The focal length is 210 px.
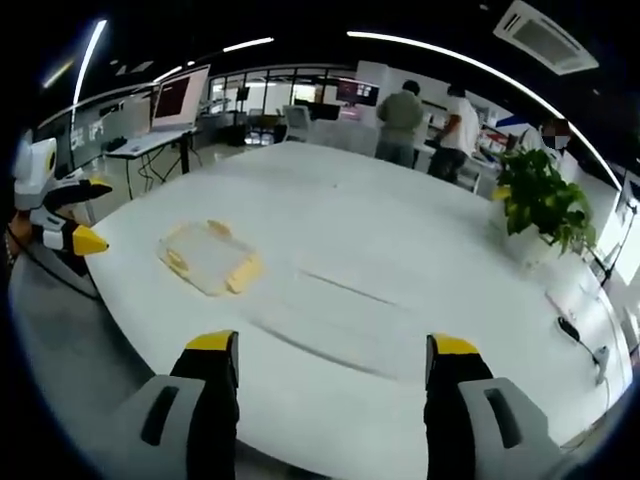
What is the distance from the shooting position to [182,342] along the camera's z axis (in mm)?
178

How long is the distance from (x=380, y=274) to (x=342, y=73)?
553.8 cm

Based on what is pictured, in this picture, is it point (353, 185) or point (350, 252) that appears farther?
point (353, 185)

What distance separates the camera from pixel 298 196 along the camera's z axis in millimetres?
518

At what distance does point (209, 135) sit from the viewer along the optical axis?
403.5 cm

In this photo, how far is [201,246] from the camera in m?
0.312

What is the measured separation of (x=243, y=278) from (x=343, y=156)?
2.938ft

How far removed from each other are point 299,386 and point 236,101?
564.4cm

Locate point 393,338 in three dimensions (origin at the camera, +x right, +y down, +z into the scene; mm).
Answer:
(79, 116, 231)

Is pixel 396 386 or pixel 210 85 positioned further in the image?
pixel 210 85

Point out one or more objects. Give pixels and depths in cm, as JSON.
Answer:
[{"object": "lid", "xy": [205, 256], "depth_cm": 29.4}]

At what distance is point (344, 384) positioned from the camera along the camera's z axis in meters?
0.179

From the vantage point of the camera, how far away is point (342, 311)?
25.7 cm

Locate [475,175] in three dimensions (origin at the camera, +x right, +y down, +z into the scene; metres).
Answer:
(2.085, -0.965, 2.361)

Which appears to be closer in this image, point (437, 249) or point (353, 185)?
point (437, 249)

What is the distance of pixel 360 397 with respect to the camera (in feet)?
0.552

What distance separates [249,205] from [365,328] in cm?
35.6

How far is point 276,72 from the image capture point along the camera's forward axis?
3.782 meters
